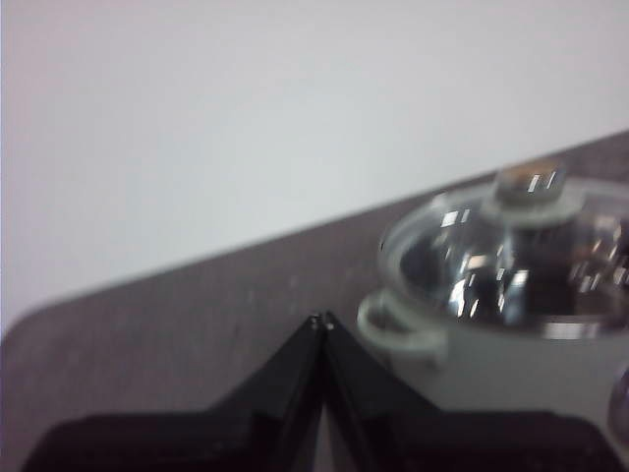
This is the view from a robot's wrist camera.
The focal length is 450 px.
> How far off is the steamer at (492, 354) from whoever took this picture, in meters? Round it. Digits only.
0.27
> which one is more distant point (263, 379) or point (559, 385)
point (559, 385)
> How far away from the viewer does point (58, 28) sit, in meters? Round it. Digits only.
0.63
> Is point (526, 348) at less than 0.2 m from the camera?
no
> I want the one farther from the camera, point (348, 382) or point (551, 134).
point (551, 134)
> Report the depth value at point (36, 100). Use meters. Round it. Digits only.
0.65
